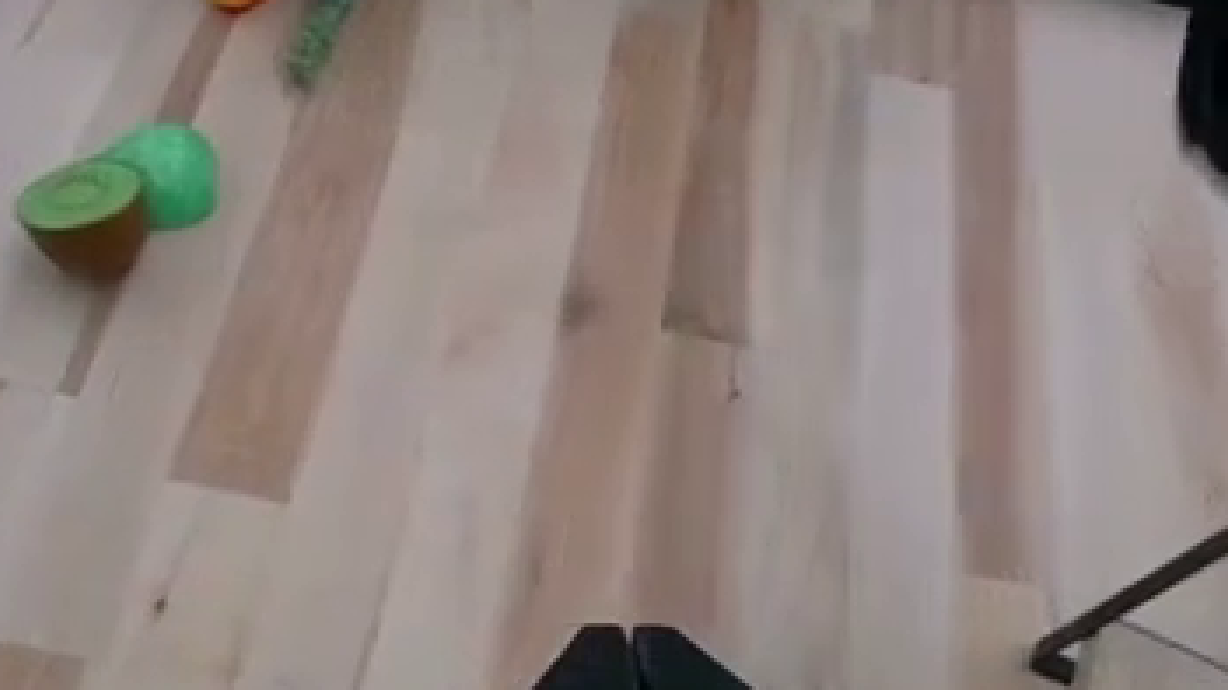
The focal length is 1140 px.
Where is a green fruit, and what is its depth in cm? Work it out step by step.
Position in the image: (166, 152)
Edges: (141, 128), (205, 216)
Size in the image = √((205 − 141)² + (216 − 128)²) = 109 px
True size ≈ 4.4 cm
Distance = focal length × true size / size in the image = 1140 × 4.4 / 109 = 46.0 cm
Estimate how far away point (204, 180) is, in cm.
47.8
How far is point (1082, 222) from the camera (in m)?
0.550
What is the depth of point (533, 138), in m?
0.529
